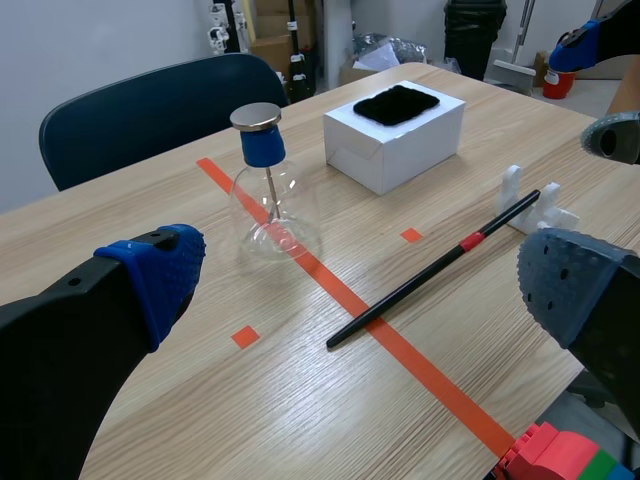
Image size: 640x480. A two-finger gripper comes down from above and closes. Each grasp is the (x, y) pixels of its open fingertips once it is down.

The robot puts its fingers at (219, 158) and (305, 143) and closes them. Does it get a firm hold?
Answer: Yes

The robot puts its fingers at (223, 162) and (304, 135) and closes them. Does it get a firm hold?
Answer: Yes

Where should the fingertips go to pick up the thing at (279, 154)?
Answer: [[228, 149], [292, 145]]

